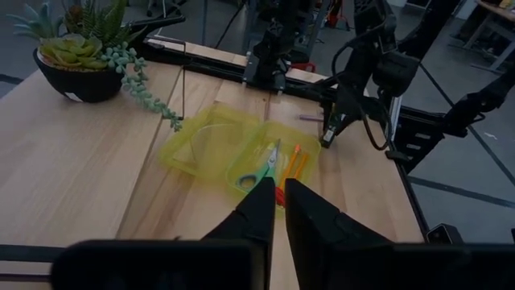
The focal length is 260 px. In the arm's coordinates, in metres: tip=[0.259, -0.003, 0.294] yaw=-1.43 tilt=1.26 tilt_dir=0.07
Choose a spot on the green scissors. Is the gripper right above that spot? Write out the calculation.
Green scissors: pixel (247, 181)
Going straight down, the gripper lands: below the picture
Gap right in the picture: about 0.022 m
Gap up in the picture: about 0.280 m
Picture right, in the arm's axes = (cos(yaw), sin(yaw)) = (cos(-1.43), sin(-1.43)) = (0.140, -0.990)
Picture up, in the arm's axes = (-sin(yaw), cos(yaw)) = (0.990, 0.140)
Move = gap right * picture right + gap up * picture up = 0.022 * (0.140, -0.990) + 0.280 * (0.990, 0.140) = (0.280, 0.017) m
Target = tip + move = (0.259, -0.003) + (0.280, 0.017) = (0.539, 0.014) m
Length of the move = sqrt(0.280^2 + 0.017^2) = 0.281 m
Lined up (within 0.02 m)? 0.281 >= 0.02, so no
